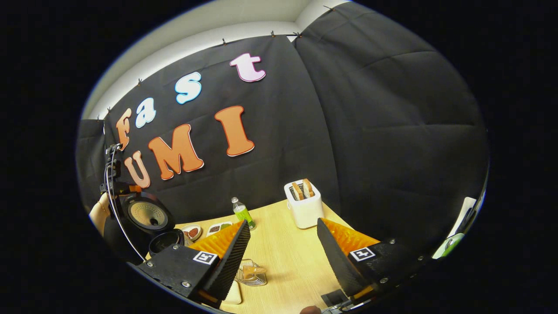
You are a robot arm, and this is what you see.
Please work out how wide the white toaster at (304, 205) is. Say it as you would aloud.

five inches

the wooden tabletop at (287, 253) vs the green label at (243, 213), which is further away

the green label

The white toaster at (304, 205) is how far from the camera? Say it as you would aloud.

eighteen inches

